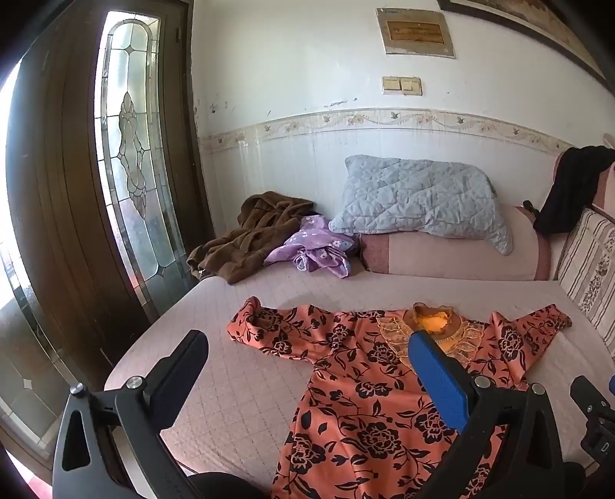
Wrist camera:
Point to the pink quilted bed, then give the depth in cm.
Answer:
238,384, 37.8cm
Find the grey quilted pillow and give the pixel.
Answer:
419,200
Point to the crumpled purple garment.
Answer:
315,250
Would you say the point at 440,191 lies more than 50cm from where the camera is? Answer yes or no.
Answer:
Yes.
Locate the brown robe with one point.
Answer:
246,238
